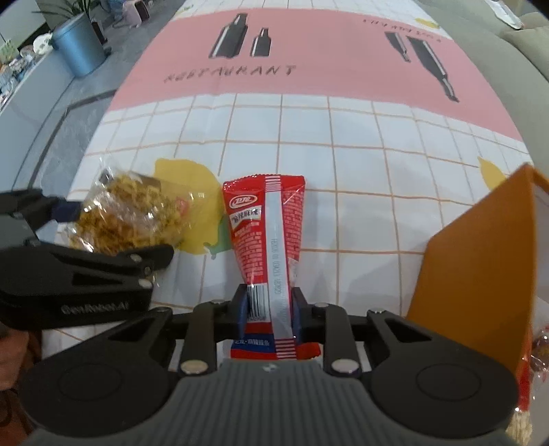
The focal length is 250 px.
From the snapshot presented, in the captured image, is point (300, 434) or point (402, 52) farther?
point (402, 52)

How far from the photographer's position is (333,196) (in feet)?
0.655

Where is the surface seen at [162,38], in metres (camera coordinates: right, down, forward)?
(-0.193, -0.350, 0.335)

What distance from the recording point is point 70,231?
6.18 inches

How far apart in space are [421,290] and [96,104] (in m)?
1.349

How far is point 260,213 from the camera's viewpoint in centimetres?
14.8

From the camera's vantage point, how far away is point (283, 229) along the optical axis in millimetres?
142

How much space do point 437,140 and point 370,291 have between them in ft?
0.588

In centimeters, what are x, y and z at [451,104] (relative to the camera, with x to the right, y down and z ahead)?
(23.0, -16.3, 23.8)

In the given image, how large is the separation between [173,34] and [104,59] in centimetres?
134.5

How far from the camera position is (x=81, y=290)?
8.6cm

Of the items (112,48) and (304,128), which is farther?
(112,48)

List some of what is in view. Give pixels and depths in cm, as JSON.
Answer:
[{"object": "tablecloth", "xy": [360, 165], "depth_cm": 20.9}, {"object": "orange box", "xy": [480, 261], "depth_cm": 9.8}, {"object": "red snack packet", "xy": [266, 226], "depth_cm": 14.2}]

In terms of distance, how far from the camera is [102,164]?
9.15 inches

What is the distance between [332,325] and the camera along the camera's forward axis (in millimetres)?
81

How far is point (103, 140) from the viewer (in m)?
0.247

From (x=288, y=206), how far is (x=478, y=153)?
0.803 feet

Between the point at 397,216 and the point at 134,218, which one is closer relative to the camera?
the point at 134,218
